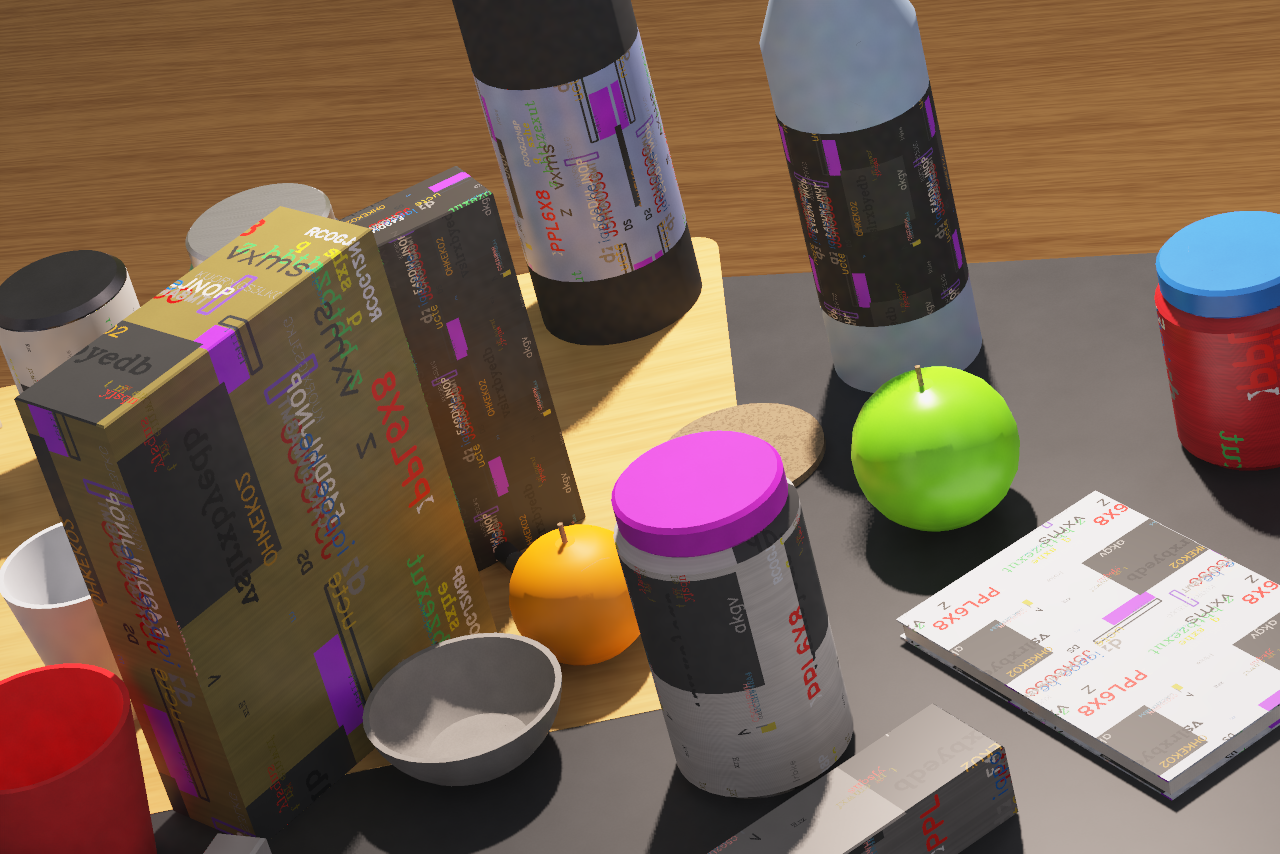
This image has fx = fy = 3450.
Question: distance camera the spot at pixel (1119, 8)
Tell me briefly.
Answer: 3.56 m from the camera.

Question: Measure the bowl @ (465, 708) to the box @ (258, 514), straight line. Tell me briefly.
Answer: Best guess: 0.15 m.

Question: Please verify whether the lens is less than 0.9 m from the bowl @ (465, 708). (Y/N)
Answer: N

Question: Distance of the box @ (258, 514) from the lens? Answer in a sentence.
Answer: It's roughly 1.48 m from the lens.

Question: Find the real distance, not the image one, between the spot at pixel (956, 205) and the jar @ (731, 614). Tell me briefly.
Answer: Just about 1.92 m.

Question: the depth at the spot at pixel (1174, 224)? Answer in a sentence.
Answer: The spot at pixel (1174, 224) sits about 3.18 m away.

